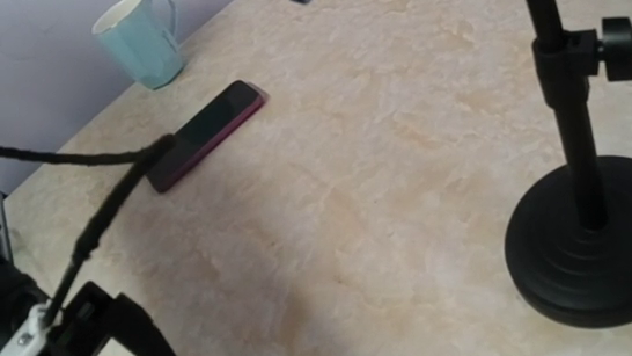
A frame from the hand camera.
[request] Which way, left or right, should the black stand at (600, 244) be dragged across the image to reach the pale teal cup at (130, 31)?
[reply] left
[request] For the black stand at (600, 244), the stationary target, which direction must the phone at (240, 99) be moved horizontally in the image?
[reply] right
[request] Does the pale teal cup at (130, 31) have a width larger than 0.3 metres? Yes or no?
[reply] No.
